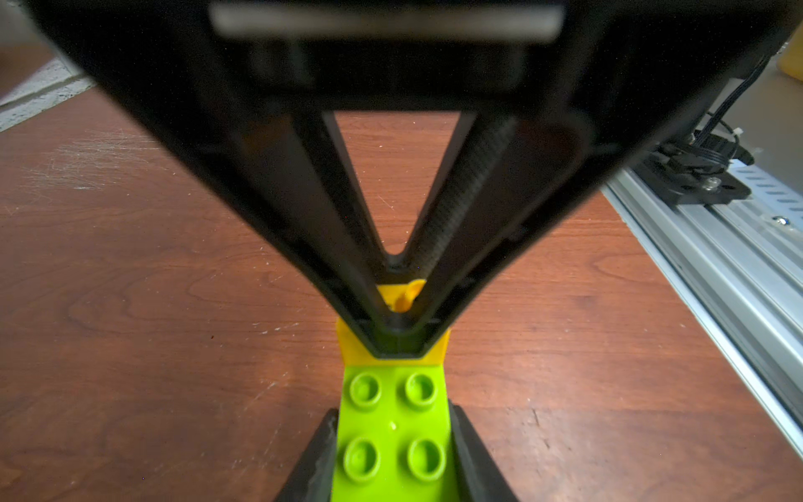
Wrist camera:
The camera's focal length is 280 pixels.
Work out how far the gripper fingertips are from the green lego block.
a: 29 millimeters
b: 128 millimeters
c: 14 millimeters
d: 61 millimeters
Answer:
c: 14 millimeters
